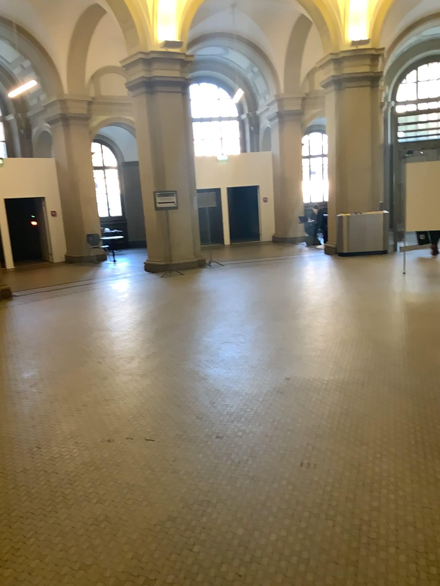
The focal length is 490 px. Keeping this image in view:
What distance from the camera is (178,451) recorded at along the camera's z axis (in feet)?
9.90

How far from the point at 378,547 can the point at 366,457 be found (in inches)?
29.2

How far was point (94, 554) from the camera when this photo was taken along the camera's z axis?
2.17m

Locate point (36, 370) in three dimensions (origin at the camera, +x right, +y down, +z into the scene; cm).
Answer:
(-173, 80, 462)

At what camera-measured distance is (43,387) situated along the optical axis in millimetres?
4223

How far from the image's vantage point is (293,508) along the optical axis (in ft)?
7.89

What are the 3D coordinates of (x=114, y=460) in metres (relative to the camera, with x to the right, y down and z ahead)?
(-0.63, 1.05, 2.94)

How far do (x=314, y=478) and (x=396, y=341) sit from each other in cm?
254

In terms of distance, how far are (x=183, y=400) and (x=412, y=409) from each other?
1.67m

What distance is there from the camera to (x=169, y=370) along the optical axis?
4469 millimetres

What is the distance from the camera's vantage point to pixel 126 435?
3260 millimetres

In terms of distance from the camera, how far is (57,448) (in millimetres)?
3133

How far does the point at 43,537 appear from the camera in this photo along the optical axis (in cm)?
230

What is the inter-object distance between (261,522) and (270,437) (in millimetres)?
830

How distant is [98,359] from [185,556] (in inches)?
117

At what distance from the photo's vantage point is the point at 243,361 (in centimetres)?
459

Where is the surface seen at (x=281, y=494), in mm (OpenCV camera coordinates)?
(326, 1079, 2521)
